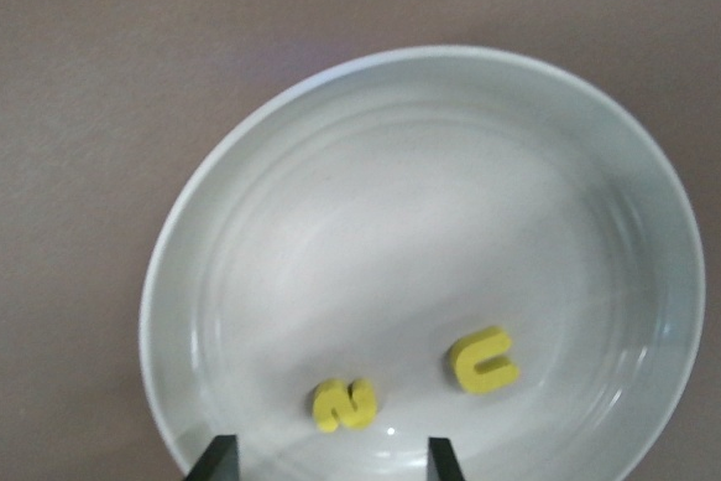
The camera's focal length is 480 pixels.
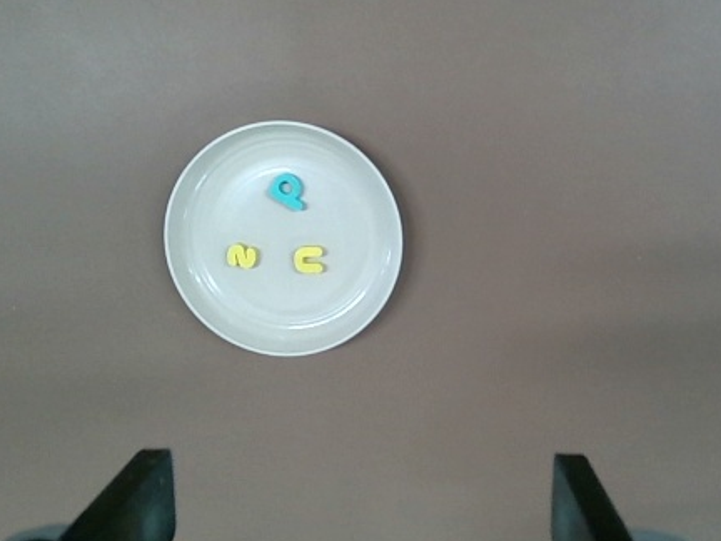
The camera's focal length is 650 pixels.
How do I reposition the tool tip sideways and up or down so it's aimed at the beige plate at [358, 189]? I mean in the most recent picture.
30 millimeters to the left and 52 millimeters up
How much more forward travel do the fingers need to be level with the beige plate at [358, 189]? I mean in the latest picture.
About 389 millimeters
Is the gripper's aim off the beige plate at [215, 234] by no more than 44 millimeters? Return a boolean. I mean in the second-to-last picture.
False
